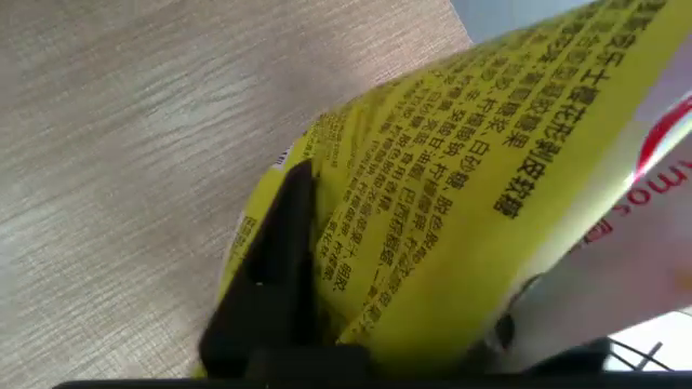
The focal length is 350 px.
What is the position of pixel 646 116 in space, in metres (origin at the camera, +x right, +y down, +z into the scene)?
(0.046, -0.012, 0.054)

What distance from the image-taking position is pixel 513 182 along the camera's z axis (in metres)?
0.061

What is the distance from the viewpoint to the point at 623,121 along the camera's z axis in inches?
2.14

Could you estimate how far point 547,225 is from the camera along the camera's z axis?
0.188 ft

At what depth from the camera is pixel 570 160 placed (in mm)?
57

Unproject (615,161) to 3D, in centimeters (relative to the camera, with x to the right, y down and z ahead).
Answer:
(4.2, -0.5, 5.5)

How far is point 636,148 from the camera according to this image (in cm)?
5.4

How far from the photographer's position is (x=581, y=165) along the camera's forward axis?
56mm

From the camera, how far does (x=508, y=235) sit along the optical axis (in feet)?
0.194

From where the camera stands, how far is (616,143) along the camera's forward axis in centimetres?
5.5
